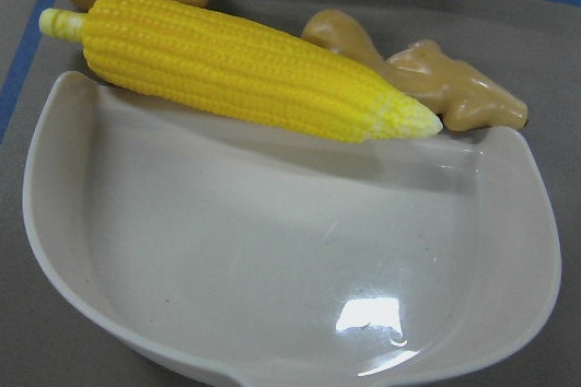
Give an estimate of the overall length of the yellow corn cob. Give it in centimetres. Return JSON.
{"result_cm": 20.4}
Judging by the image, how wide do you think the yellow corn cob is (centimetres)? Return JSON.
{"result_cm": 4.8}
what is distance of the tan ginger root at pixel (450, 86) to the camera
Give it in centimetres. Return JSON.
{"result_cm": 27.1}
